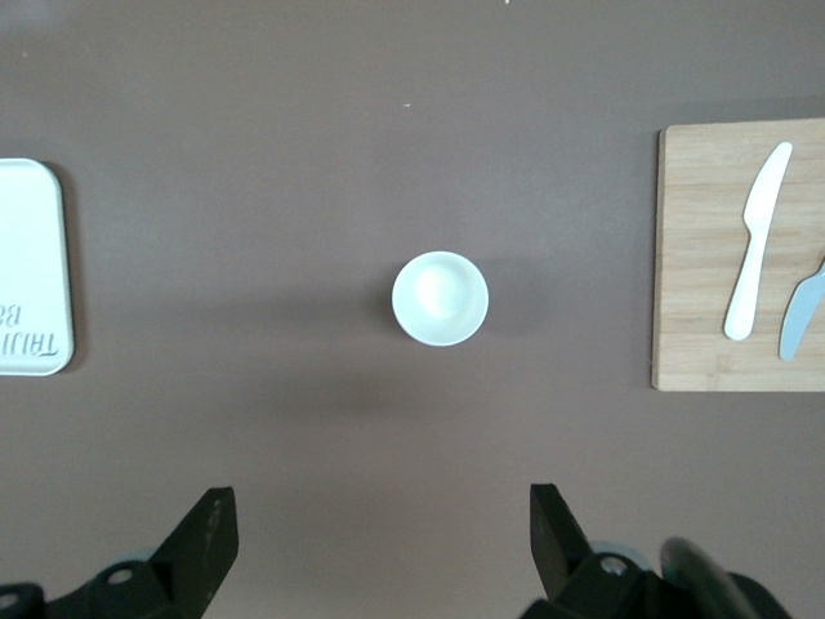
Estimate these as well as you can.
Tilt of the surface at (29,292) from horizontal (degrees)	0
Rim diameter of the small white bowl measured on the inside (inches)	2.7
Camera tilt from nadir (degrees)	8
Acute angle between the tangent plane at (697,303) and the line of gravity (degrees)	89
